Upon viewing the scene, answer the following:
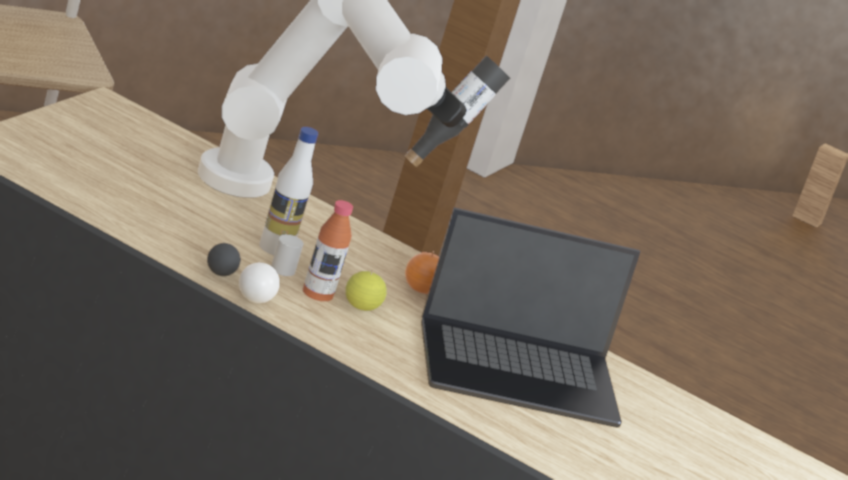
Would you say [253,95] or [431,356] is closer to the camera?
[431,356]

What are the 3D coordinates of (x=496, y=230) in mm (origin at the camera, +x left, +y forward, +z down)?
(-122, 3984, -16)

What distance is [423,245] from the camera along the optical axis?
5868 millimetres

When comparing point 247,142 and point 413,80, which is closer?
point 413,80

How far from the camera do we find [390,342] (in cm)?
394.1

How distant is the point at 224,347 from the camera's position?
140.59 inches

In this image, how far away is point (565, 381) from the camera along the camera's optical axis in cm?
396.7

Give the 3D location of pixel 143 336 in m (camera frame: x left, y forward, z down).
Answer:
(0.432, 3.642, 0.148)

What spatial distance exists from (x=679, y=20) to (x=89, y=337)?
3.750 meters

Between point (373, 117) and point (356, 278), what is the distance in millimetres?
2971

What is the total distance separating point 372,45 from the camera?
13.244 ft

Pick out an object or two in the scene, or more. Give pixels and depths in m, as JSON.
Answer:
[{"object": "ball", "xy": [259, 282], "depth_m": 3.891}]

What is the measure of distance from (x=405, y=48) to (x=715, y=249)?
10.493 ft

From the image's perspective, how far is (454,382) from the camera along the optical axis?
385.6cm

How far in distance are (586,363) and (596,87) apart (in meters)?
3.179

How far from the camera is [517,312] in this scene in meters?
4.042

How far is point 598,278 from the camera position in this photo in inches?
158.76
